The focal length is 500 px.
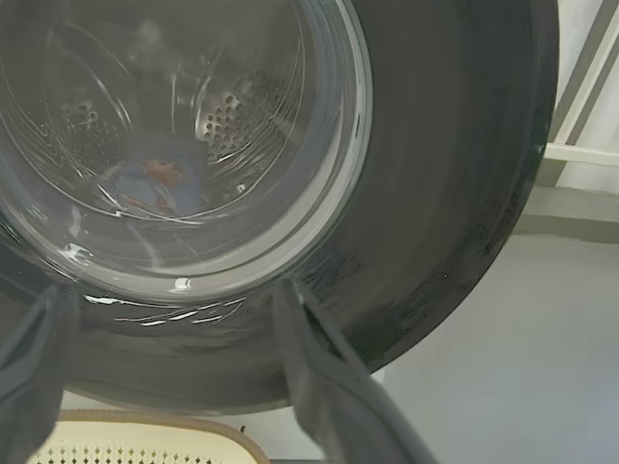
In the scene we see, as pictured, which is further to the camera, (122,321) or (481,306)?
(481,306)

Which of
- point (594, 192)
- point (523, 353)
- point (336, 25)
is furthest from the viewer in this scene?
point (594, 192)

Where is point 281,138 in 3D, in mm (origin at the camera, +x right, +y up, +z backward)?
(-21, 71, -379)

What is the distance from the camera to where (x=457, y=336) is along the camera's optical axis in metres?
0.942

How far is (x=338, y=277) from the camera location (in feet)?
1.195

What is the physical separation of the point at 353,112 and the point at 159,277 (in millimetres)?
196

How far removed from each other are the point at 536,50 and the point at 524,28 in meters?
0.013

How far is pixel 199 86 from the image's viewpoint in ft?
1.161

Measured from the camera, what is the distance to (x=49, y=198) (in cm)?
36.3

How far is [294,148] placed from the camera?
38.0 cm

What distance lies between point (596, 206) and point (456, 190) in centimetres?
132.9

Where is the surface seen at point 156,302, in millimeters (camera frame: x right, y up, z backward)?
(-121, -58, -383)

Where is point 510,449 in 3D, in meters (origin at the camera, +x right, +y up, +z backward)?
(0.262, -0.290, -0.737)

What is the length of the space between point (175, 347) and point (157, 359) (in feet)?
0.055

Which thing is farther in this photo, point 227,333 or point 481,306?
point 481,306

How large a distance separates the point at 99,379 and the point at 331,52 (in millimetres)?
295

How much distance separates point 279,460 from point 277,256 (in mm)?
343

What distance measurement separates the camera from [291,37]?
1.121ft

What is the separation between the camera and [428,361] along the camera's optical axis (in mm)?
859

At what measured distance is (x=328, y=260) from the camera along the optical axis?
0.368 meters

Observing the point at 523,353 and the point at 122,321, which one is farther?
the point at 523,353

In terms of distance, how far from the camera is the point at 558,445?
2.518ft

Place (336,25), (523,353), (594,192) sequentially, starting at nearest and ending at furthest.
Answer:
(336,25) → (523,353) → (594,192)
